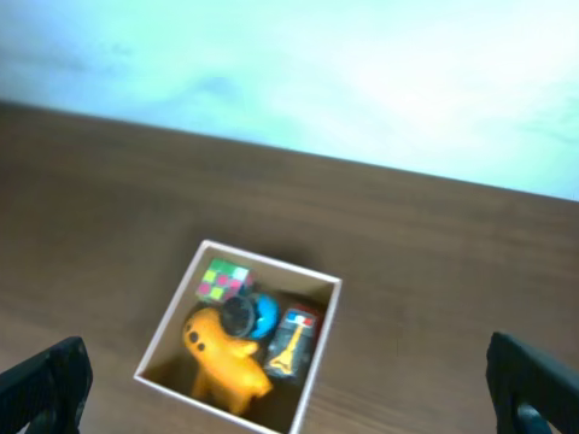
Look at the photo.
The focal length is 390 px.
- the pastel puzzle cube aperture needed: 2.6in
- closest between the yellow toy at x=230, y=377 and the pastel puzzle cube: the yellow toy
